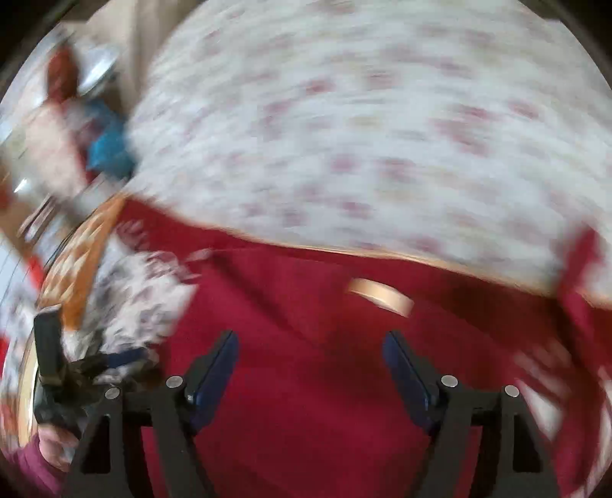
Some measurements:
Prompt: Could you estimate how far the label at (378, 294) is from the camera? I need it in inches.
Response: 9 inches

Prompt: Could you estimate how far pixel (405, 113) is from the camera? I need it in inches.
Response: 8 inches

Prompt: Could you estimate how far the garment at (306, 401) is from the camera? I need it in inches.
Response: 7 inches

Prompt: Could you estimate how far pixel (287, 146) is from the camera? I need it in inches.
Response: 11 inches

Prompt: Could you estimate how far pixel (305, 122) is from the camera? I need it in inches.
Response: 10 inches

